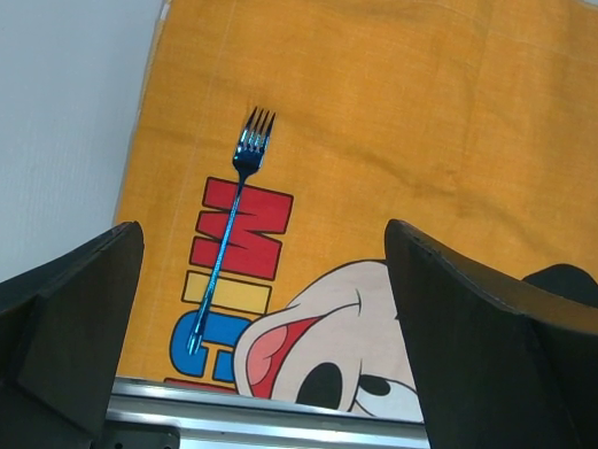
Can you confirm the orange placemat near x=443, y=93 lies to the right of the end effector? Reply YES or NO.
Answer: YES
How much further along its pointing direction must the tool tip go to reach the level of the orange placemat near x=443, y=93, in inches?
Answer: 9.0
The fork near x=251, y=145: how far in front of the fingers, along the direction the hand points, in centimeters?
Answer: 17.6
